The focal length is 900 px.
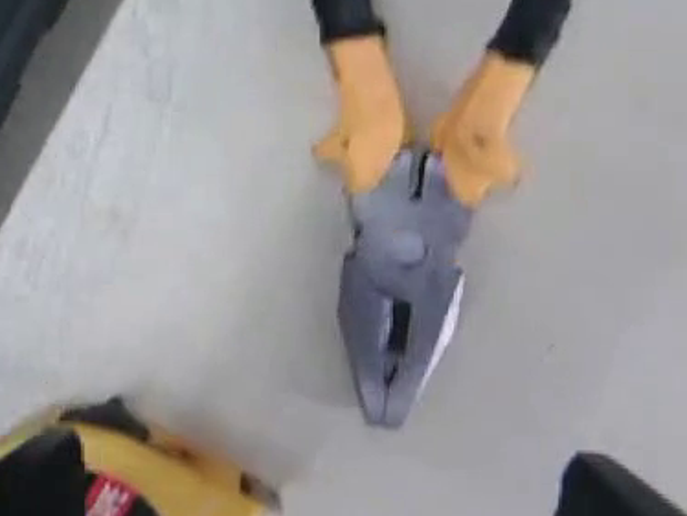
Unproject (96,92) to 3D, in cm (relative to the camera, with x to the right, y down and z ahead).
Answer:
(-5.4, -3.6, 19.7)

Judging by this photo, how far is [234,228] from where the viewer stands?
0.202m

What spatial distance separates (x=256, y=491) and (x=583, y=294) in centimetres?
8.7

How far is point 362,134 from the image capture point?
0.186m

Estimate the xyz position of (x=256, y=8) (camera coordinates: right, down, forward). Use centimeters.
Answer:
(-1.9, -5.4, 19.9)

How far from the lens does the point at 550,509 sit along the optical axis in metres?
0.215

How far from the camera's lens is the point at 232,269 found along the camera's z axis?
0.202 meters

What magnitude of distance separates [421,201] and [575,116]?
4.3 centimetres

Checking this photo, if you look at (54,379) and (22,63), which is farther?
(54,379)

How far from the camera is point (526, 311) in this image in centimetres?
21.0

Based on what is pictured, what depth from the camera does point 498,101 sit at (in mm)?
187

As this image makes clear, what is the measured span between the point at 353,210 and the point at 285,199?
0.059 ft

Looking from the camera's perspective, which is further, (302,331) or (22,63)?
(302,331)

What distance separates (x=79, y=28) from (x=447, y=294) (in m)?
0.098

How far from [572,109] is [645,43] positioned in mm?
22

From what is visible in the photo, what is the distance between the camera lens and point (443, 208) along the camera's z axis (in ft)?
0.632

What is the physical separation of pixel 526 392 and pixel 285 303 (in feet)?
0.196

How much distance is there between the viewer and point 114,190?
199 mm

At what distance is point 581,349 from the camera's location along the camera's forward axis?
212 mm

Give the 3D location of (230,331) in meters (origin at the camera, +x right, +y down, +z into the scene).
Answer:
(-0.026, 0.017, 0.204)
